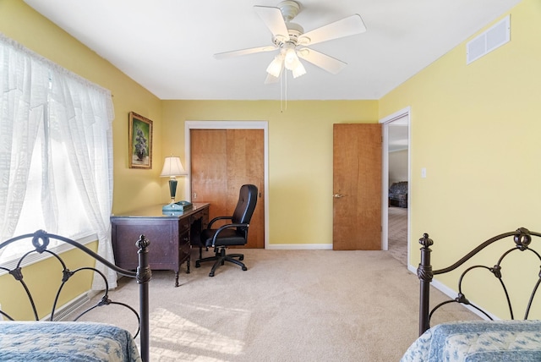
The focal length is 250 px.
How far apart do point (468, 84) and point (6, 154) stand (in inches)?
139

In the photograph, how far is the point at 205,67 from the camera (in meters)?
2.70

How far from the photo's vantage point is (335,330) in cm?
186

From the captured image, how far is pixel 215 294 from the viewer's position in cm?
242

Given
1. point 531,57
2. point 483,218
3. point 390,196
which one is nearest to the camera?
point 531,57

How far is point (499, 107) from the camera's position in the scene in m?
1.89

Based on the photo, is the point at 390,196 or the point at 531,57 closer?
the point at 531,57

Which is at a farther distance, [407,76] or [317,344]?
[407,76]

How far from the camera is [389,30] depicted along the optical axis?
2.03 m

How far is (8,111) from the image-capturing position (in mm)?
1532

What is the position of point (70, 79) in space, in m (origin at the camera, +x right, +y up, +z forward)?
(-1.67, 0.85, 2.05)

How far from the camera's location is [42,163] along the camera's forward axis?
1.81 metres

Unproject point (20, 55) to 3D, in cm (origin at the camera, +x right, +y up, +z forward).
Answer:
(-165, 83, 162)

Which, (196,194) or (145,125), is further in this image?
(196,194)

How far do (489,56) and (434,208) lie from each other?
4.78ft

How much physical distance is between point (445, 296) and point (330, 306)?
1.20 metres

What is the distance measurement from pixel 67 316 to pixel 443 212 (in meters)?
3.58

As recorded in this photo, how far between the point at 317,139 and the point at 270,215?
1431mm

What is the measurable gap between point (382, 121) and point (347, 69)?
1.32 metres

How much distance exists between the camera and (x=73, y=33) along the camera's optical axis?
80.8 inches

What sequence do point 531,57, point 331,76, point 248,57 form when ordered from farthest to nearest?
point 331,76 > point 248,57 > point 531,57

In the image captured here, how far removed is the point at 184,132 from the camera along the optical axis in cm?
388

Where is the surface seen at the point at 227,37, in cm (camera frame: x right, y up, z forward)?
(-37, 125, 213)
